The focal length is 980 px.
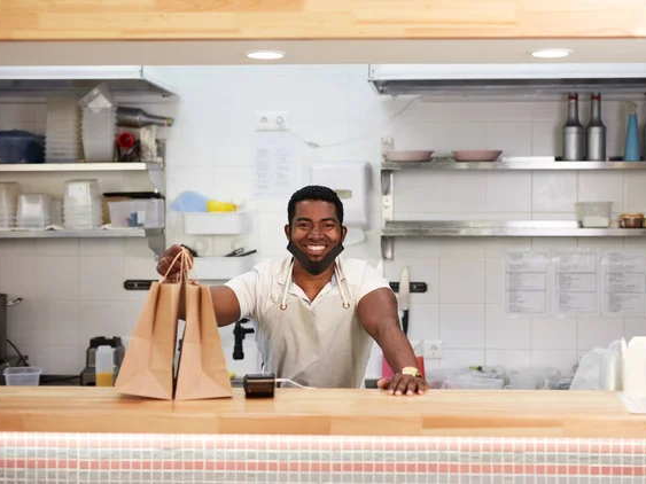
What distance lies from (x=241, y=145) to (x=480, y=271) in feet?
4.60

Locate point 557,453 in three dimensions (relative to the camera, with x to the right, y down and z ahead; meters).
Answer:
(0.54, 0.49, 2.28)

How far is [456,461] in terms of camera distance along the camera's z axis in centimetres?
229

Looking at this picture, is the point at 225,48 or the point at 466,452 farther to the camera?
the point at 225,48

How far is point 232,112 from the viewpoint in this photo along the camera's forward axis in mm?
5131

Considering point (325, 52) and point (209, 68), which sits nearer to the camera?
point (325, 52)

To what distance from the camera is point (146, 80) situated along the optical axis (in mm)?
4593

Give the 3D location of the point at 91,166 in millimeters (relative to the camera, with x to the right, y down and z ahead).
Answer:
(-1158, -376, 4923)

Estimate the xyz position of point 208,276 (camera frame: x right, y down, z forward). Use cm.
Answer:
(-58, 18, 500)

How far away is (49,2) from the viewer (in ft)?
9.46

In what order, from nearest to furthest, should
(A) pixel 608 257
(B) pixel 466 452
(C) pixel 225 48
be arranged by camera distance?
(B) pixel 466 452
(C) pixel 225 48
(A) pixel 608 257

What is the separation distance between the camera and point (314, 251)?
127 inches

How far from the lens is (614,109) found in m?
5.01

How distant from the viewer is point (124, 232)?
193 inches

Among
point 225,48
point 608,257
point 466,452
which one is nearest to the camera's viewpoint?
point 466,452

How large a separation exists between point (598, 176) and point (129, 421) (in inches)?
134

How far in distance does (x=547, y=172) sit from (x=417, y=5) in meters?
2.38

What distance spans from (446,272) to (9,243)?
7.64ft

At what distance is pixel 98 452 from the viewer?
2328 millimetres

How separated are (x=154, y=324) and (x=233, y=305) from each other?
0.81 metres

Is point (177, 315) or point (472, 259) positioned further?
point (472, 259)

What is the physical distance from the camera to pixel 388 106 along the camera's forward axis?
16.6 ft

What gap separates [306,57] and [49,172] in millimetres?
2574
